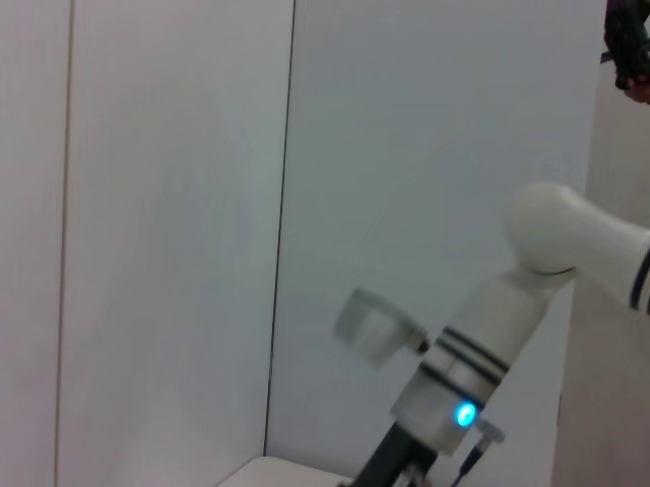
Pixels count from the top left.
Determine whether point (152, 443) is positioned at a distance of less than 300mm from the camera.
No.
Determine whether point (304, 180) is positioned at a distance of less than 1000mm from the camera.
Yes.
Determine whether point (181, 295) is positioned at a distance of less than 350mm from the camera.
No.
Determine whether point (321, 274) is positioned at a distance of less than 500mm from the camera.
No.
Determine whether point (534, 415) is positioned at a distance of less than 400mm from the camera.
No.
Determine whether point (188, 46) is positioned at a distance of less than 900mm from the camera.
Yes.
